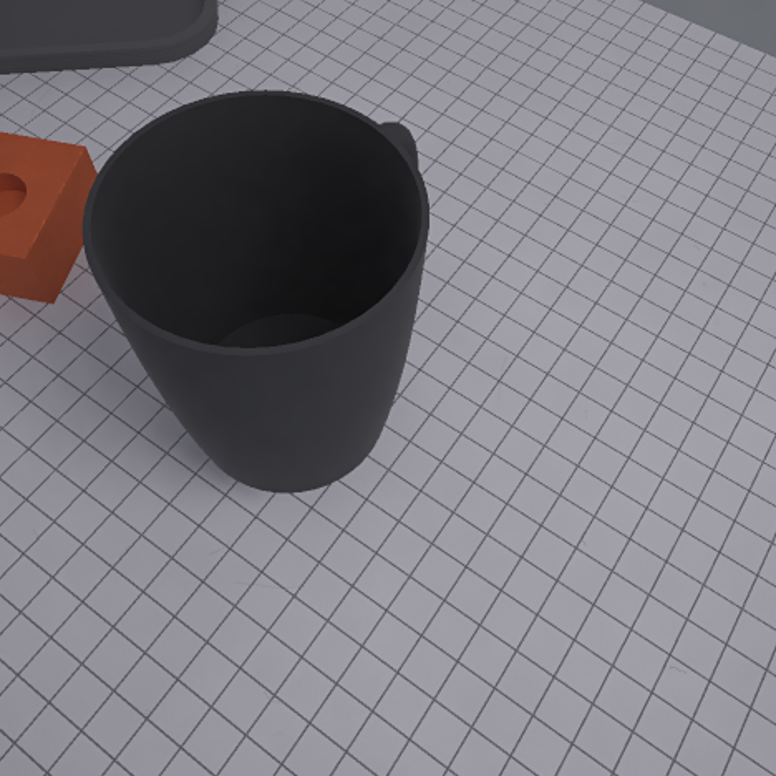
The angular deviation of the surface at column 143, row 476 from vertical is 90 deg.
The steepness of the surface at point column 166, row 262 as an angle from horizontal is 87 deg.
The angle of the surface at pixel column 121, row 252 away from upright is 1 deg.
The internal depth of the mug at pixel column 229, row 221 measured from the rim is 11 centimeters.
